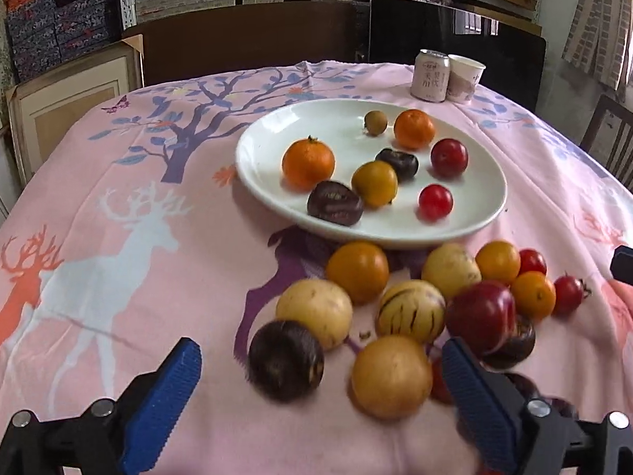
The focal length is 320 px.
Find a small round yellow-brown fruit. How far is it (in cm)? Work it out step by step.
Pixel: (317, 304)
Opposite edges: (287, 289), (349, 329)
Apparent span = sqrt((349 - 287)**2 + (329 - 289)**2) = 74 px
True span ~ 4.1 cm
Depth = focal length * true span / apparent span = 320 * 4.1 / 74 = 17.7 cm
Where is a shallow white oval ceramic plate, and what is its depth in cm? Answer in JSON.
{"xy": [334, 121], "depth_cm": 36.4}
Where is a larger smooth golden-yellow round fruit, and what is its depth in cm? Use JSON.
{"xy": [392, 372], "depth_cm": 14.5}
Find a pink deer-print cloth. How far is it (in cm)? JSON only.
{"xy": [136, 242], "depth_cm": 23.1}
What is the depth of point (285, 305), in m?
0.172
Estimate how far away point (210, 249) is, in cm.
23.3
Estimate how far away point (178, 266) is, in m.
0.219
